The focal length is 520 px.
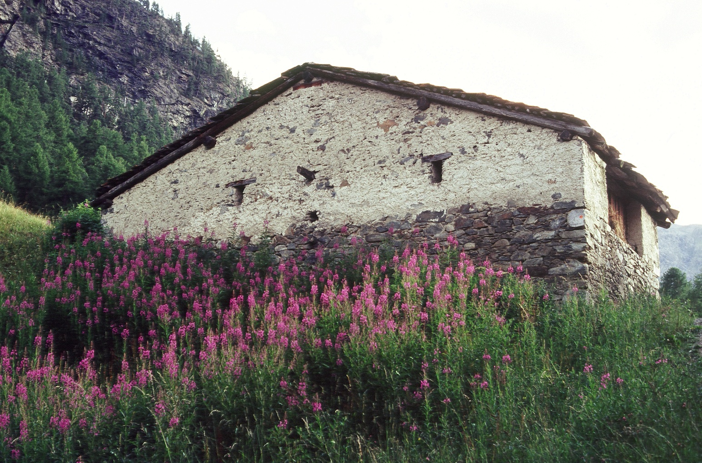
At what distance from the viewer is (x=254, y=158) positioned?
10.8 m

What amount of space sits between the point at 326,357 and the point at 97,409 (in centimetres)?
199

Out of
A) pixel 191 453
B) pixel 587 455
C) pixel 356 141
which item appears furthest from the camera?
pixel 356 141

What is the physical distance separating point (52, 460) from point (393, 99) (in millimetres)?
7691

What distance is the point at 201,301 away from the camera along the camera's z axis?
6.81 m

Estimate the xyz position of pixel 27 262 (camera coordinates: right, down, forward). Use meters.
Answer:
(-6.01, 0.57, 9.62)

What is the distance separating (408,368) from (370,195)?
5.25 metres

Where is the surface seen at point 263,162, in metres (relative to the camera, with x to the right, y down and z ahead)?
(-1.79, -1.42, 10.66)

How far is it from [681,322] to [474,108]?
450cm

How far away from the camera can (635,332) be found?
5.39 m

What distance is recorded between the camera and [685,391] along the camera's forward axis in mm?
3729

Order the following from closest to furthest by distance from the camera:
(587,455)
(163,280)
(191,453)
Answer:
(587,455) → (191,453) → (163,280)

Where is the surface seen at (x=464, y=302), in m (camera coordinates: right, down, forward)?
(1.18, 0.74, 5.41)

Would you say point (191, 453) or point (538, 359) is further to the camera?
point (538, 359)

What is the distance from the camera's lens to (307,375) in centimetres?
467

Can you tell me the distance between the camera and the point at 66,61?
7869 centimetres

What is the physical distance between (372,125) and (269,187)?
7.99 ft

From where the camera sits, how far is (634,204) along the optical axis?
35.6 feet

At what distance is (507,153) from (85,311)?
665 centimetres

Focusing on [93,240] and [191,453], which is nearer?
[191,453]

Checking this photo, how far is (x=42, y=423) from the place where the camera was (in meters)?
4.29

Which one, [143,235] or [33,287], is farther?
[143,235]

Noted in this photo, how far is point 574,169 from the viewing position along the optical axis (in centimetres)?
781
